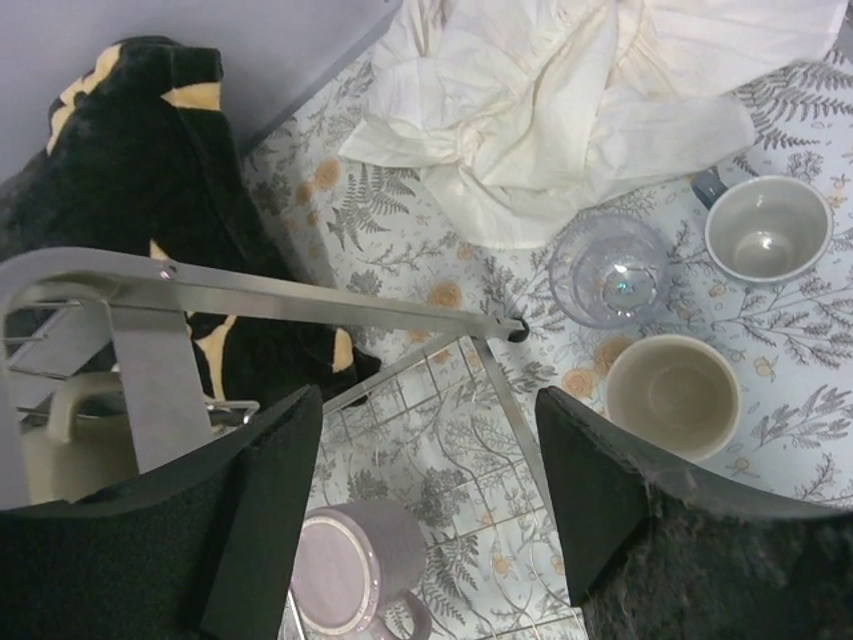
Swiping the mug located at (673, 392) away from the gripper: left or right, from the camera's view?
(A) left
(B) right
B
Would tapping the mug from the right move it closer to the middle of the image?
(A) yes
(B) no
A
